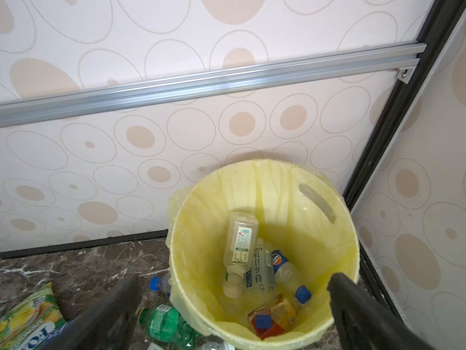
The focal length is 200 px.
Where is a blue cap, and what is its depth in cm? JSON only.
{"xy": [303, 295], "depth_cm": 41.1}
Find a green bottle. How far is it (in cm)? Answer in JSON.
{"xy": [166, 326], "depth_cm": 41.4}
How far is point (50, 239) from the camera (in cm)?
64.4
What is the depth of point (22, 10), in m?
0.269
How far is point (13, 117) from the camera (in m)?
0.342
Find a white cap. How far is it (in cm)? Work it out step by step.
Pixel: (234, 283)
Edge pixels: (231, 298), (234, 273)
Apparent size = sqrt((234 - 231)^2 + (298 - 273)^2) = 25 px
True size: about 5.7 cm
Distance = focal length * true size / apparent size = 200 * 5.7 / 25 = 45.6 cm
